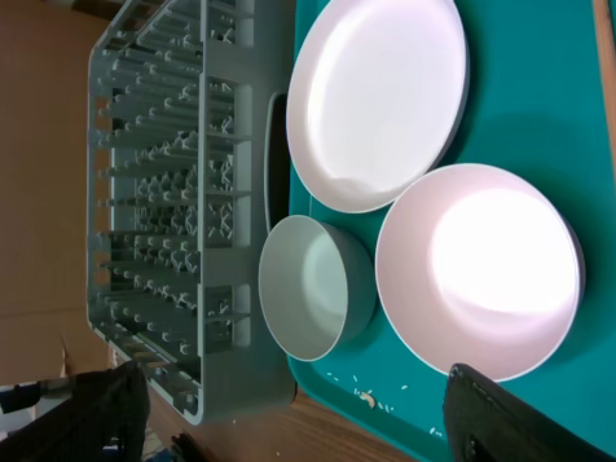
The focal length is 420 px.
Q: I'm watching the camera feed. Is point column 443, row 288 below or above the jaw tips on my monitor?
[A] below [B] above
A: [B] above
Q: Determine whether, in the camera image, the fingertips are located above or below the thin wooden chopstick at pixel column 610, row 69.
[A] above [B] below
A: [B] below
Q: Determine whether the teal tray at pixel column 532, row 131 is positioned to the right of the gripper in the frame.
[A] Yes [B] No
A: [A] Yes
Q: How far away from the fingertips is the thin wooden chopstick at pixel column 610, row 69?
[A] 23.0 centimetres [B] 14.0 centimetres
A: [A] 23.0 centimetres
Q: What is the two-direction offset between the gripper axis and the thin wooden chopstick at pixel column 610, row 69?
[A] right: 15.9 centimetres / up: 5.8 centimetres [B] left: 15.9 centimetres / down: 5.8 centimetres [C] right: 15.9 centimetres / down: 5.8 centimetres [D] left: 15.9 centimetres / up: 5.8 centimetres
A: [A] right: 15.9 centimetres / up: 5.8 centimetres
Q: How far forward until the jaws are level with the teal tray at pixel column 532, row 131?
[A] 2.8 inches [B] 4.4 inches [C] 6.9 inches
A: [C] 6.9 inches
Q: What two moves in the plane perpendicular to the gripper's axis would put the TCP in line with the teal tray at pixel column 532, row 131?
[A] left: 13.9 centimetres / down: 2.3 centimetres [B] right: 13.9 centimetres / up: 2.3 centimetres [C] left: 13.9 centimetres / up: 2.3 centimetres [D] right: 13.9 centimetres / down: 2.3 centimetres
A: [B] right: 13.9 centimetres / up: 2.3 centimetres
